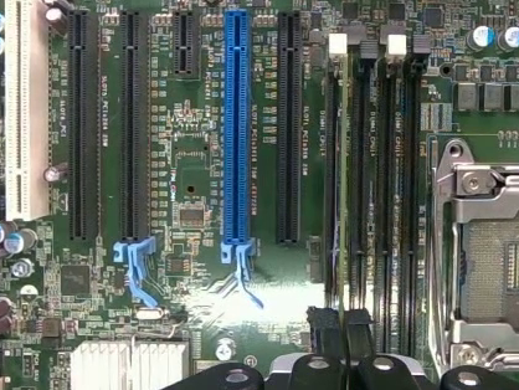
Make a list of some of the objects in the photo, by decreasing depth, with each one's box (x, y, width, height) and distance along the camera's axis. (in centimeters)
1. black expansion slot: [399, 58, 24, 297], 19.7 cm
2. black memory slot: [348, 61, 23, 247], 19.7 cm
3. black memory slot: [322, 70, 17, 236], 19.6 cm
4. black memory slot: [374, 60, 22, 291], 19.6 cm
5. black expansion slot: [119, 11, 31, 230], 19.5 cm
6. black expansion slot: [276, 11, 27, 234], 19.4 cm
7. black expansion slot: [67, 10, 34, 231], 19.3 cm
8. black expansion slot: [173, 11, 28, 68], 19.1 cm
9. blue expansion slot: [221, 10, 31, 253], 19.0 cm

